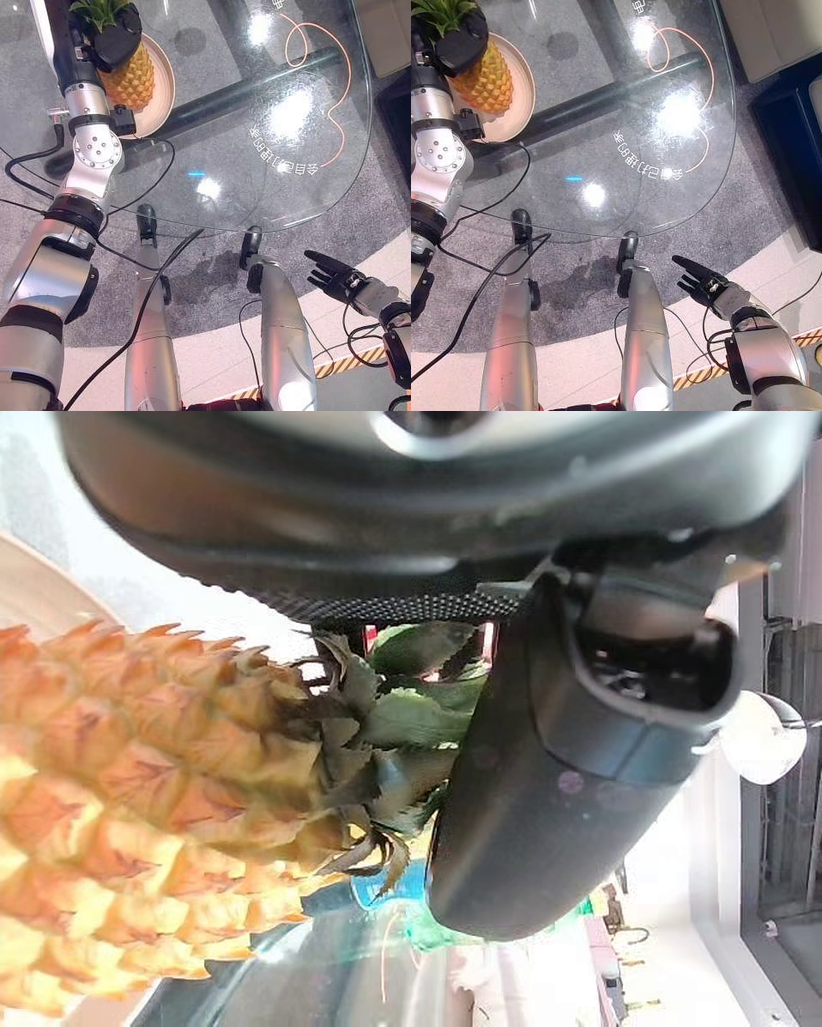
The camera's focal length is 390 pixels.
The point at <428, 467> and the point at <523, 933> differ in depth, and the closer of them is the point at <428, 467>.
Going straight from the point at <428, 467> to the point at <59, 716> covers 84 millimetres.
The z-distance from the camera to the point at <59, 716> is 76 millimetres.
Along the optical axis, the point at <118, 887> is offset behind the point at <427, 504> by 35 millimetres.
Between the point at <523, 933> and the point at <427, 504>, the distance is 79 millimetres.
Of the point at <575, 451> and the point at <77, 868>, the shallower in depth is the point at <575, 451>.
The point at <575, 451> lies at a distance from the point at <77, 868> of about 107 millimetres.
